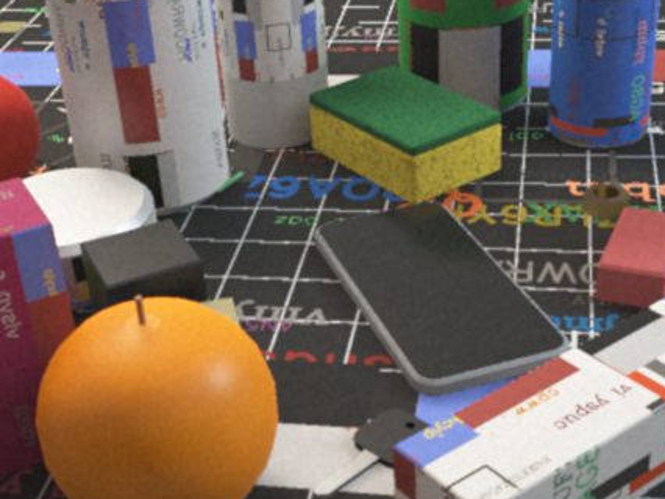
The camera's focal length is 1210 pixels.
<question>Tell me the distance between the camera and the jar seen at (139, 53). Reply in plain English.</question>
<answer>Estimated at 22.6 inches.</answer>
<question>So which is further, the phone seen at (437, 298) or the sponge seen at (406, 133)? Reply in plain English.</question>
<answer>The sponge, I'd say.</answer>
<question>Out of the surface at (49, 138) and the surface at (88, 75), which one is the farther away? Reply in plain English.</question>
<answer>The more distant is the surface at (49, 138).</answer>
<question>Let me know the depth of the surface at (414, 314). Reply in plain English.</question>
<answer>The surface at (414, 314) sits about 20.3 inches away.</answer>
